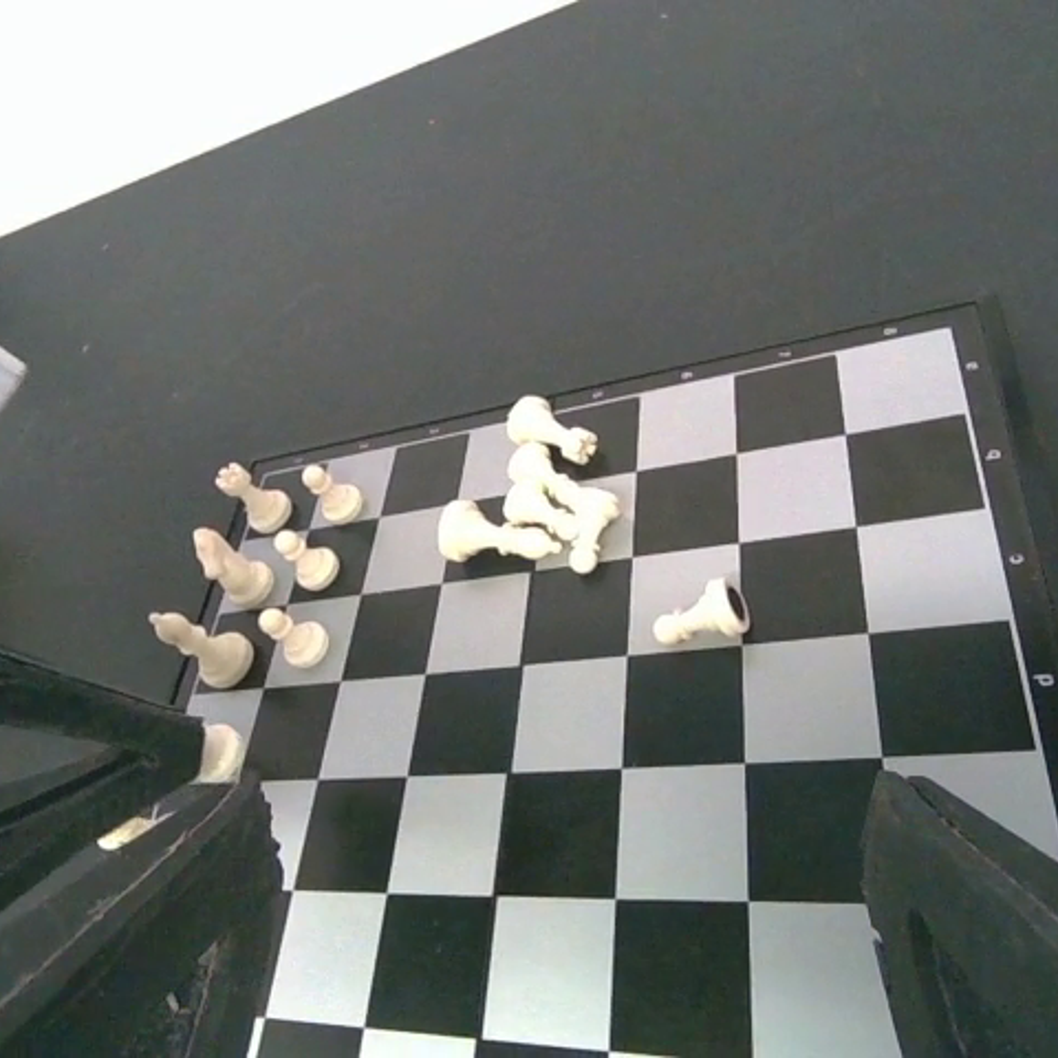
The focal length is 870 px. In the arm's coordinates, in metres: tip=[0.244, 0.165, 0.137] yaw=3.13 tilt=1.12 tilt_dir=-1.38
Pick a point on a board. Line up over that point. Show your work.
Board: pixel (569, 836)
Going straight down, the gripper lands at: (776, 981)
Offset right in the picture ≈ -0.047 m
Offset up in the picture ≈ 0.035 m
Picture right, in the arm's axes = (cos(yaw), sin(yaw)) = (cos(3.13), sin(3.13)) = (-1.000, 0.012)
Picture up, in the arm's axes = (-sin(yaw), cos(yaw)) = (-0.012, -1.000)
Move = offset right * picture right + offset up * picture up = -0.047 * (-1.000, 0.012) + 0.035 * (-0.012, -1.000) = (0.047, -0.036) m
Target = tip + move = (0.244, 0.165) + (0.047, -0.036) = (0.291, 0.129) m
Length of the move = sqrt(0.047^2 + (-0.036)^2) = 0.059 m
Lined up already (within 0.02 m)? 0.059 >= 0.02, so no
